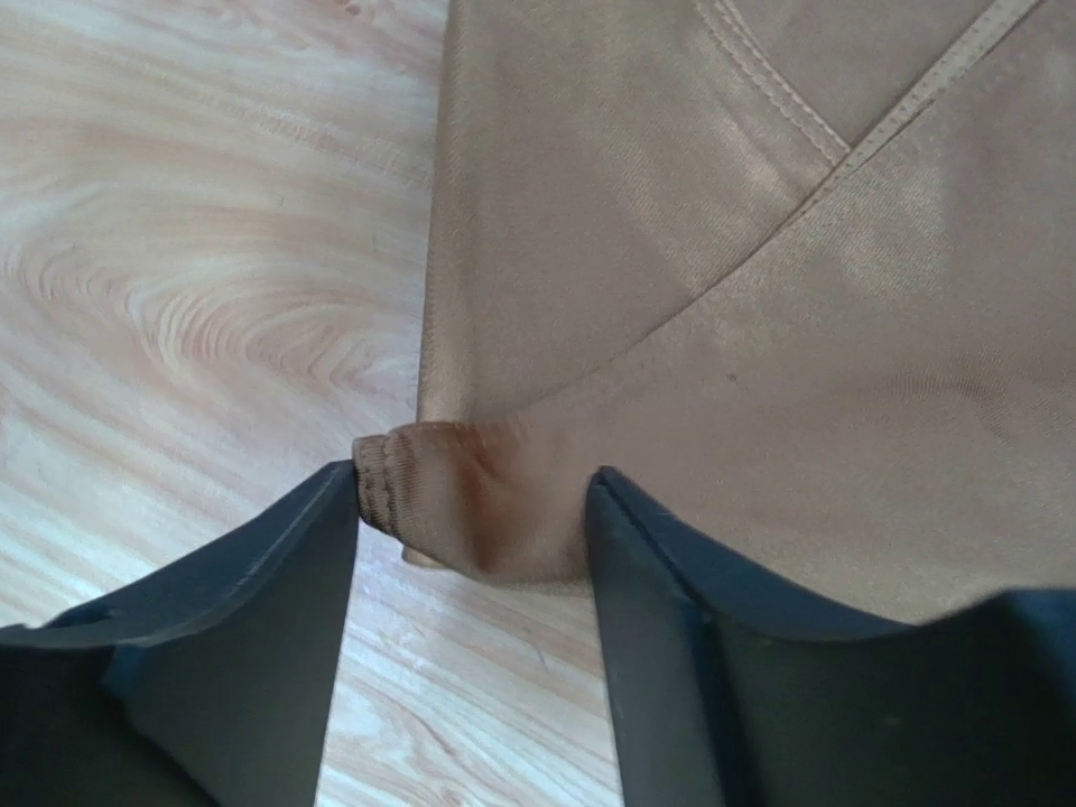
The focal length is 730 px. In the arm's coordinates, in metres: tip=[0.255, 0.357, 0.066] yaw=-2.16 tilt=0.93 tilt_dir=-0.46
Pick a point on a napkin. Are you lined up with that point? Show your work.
Napkin: at (808, 303)
Where the gripper would land if lowered vertically: (496, 471)
Error right in the image ~ 0.081 m
Error up in the image ~ 0.043 m
Image right, in the arm's axes = (cos(yaw), sin(yaw)) = (cos(-2.16), sin(-2.16)) = (-0.556, -0.831)
Image up, in the arm's axes = (-sin(yaw), cos(yaw)) = (0.831, -0.556)
Move = error right * image right + error up * image up = 0.081 * (-0.556, -0.831) + 0.043 * (0.831, -0.556) = (-0.009, -0.091) m
Goal = tip + move = (0.255, 0.357) + (-0.009, -0.091) = (0.246, 0.266) m
Distance to move = sqrt((-0.009)**2 + (-0.091)**2) = 0.091 m
Lined up (within 0.02 m)? 0.091 >= 0.02, so no
